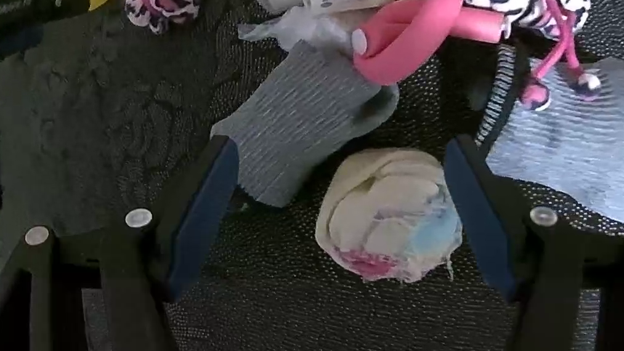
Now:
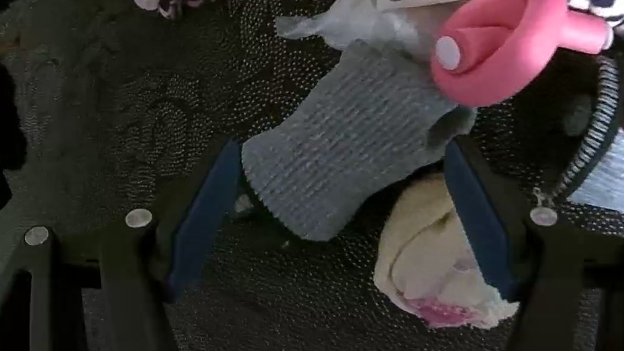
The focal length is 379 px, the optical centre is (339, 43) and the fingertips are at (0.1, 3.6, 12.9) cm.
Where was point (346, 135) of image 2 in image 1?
[287, 111]
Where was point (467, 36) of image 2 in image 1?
[371, 28]
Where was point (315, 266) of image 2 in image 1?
[273, 237]
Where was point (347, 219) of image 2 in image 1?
[294, 188]
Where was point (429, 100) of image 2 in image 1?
[354, 83]
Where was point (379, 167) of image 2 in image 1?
[314, 138]
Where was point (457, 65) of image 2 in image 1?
[365, 51]
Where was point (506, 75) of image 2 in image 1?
[402, 59]
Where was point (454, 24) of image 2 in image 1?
[367, 21]
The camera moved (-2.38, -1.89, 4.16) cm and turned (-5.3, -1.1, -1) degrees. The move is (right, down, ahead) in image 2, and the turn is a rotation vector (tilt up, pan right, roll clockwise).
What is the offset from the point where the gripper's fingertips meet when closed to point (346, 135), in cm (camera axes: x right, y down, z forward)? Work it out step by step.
In image 1: (287, 111)
Lens distortion: small
With the camera's turn undone = (287, 111) rotated by (5.3, 1.1, 1) degrees = (294, 74)
Disparity in y = 74 - 135 = -61 px
Pixels from centre = 74 - 43 = 31 px
Depth = (focal length * move down - pixels from centre * move ahead) / disparity = (379 * (-1.89) - 31 * 4.16) / (-61) = (-716.31 - 128.96) / (-61) = -845.27 / (-61) = 13.9 cm
Right of the camera = (x - centre x) * depth / focal length = (346 - 339) * 13.9 / 379 = 0.3 cm
Down from the camera = (y - centre y) * depth / focal length = (135 - 43) * 13.9 / 379 = 3.4 cm
Offset = (right, down, depth) - fingertips = (0.3, 3.4, 13.9) - (0.1, 3.6, 12.9) = (0.2, -0.2, 1.0) cm
Would the fingertips close on that exact spot? maybe
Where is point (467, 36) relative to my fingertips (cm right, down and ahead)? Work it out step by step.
In image 1: (371, 28)
Lens distortion: small
With the camera's turn undone = (371, 28) rotated by (5.3, 1.1, 1) degrees = (379, -7)
Disparity in x = 379 - 467 = -88 px
Pixels from centre = 379 - 339 = 40 px
Depth = (focal length * move right - pixels from centre * move ahead) / disparity = (379 * (-2.38) - 40 * 4.16) / (-88) = (-902.02 - 166.4) / (-88) = -1068.42 / (-88) = 12.1 cm
Right of the camera ≈ 4.3 cm
Down from the camera ≈ -0.2 cm
Offset = (right, down, depth) - fingertips = (4.3, -0.2, 12.1) - (0.1, 3.6, 12.9) = (4.2, -3.8, -0.8) cm
Would the fingertips close on that exact spot? no
